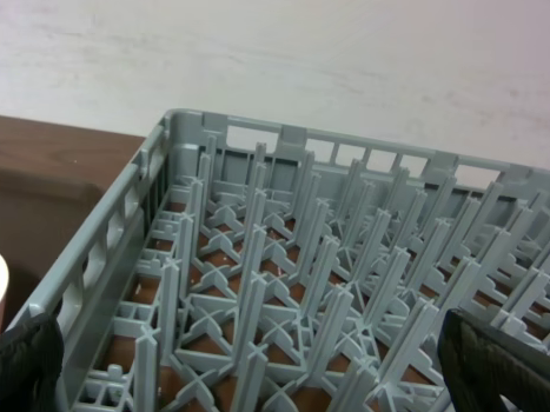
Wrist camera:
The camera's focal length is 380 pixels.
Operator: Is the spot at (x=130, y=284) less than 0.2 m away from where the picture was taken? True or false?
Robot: false
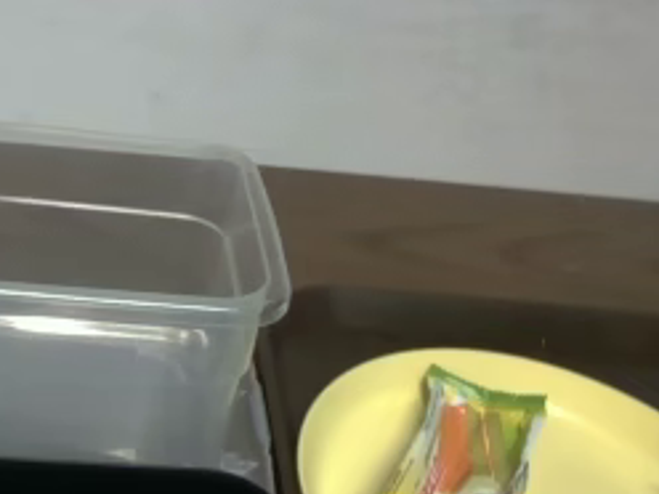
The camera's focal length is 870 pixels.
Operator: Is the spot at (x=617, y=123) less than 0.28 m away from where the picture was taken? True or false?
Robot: false
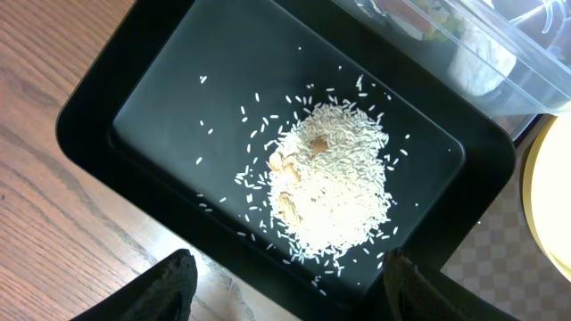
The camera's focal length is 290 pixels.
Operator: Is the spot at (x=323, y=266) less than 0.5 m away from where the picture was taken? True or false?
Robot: true
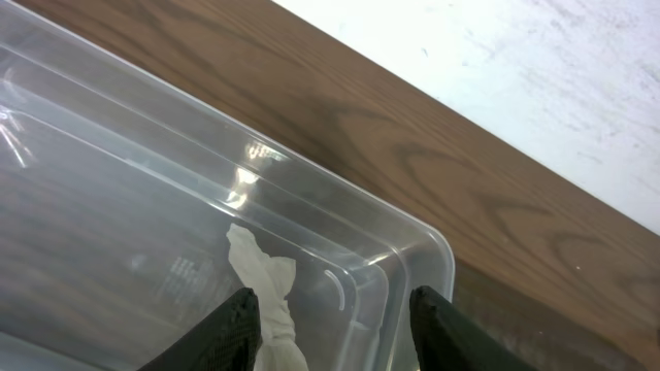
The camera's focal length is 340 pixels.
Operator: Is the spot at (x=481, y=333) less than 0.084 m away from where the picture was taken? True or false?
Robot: true
